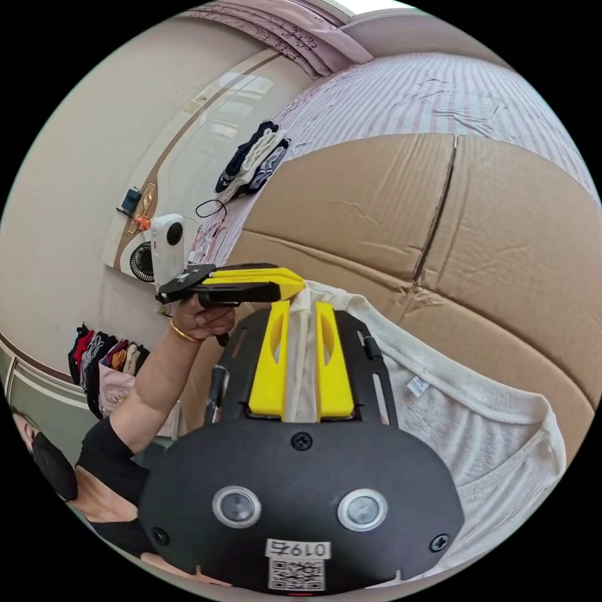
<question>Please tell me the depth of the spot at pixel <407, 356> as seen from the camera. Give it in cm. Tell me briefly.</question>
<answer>15.6 cm or so.</answer>
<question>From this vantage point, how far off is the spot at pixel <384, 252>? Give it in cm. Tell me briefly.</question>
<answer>20.7 cm or so.</answer>
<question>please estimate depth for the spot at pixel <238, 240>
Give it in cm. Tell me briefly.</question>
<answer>The spot at pixel <238, 240> sits about 58.2 cm away.</answer>
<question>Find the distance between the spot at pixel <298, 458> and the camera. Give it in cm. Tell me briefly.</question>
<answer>It's 4.0 cm away.</answer>
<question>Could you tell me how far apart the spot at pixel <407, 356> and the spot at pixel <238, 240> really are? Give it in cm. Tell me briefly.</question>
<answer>About 60.7 cm apart.</answer>
